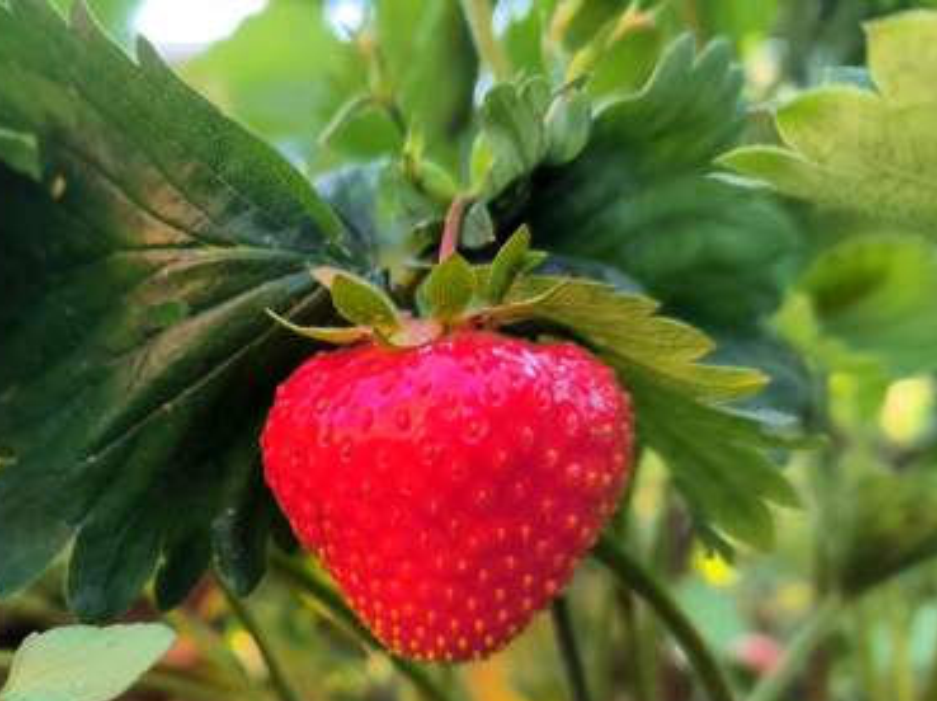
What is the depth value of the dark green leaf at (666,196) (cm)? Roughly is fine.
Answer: Roughly 26 centimetres.
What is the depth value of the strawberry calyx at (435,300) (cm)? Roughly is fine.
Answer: Roughly 23 centimetres.
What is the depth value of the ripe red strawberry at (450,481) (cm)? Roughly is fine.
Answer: Roughly 22 centimetres.
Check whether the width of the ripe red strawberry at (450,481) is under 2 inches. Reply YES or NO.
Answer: YES
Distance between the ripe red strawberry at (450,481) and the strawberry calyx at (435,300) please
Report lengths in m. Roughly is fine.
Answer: About 0.02 metres.
